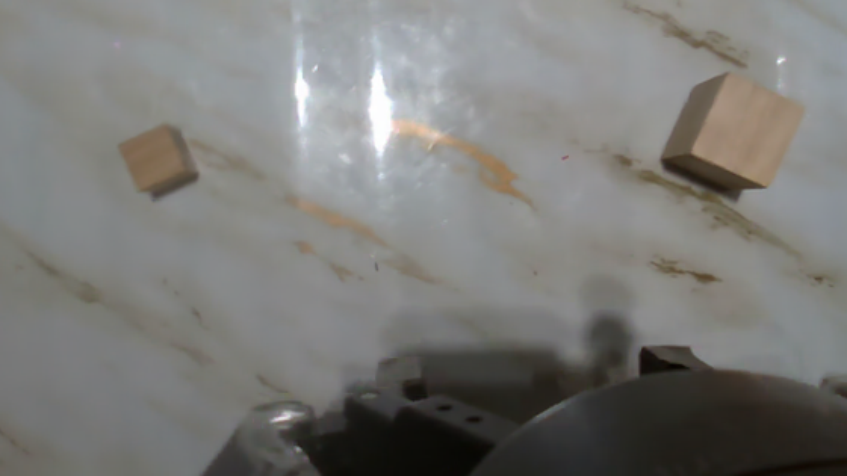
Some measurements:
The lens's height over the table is 427 mm.
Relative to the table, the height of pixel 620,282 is 0 mm.
